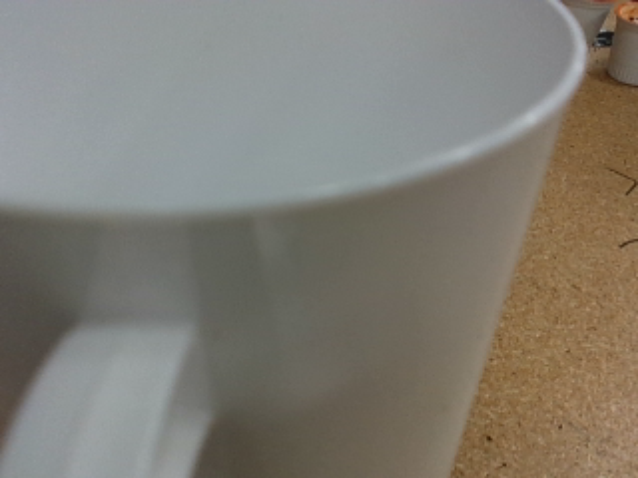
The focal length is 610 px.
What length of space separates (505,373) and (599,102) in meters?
0.25

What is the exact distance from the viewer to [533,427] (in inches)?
8.52

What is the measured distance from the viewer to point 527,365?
23.7 centimetres

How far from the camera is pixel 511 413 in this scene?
0.22 meters

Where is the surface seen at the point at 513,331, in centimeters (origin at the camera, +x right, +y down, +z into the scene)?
(7.5, 3.8, 24.9)

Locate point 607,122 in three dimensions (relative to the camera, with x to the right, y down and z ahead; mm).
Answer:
(175, -73, 388)

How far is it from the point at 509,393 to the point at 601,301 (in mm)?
71

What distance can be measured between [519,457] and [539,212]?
0.14 m

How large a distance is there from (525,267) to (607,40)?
291 millimetres

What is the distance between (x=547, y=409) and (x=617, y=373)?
0.119 ft

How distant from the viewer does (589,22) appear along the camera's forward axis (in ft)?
1.45

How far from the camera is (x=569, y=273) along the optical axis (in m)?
0.28

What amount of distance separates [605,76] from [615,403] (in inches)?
11.46

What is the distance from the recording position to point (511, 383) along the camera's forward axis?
0.754ft

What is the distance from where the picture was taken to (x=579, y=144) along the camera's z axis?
365 millimetres

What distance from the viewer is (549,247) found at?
0.954ft

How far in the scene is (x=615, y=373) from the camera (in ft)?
0.78

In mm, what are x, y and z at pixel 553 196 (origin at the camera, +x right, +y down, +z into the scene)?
(118, -22, 323)
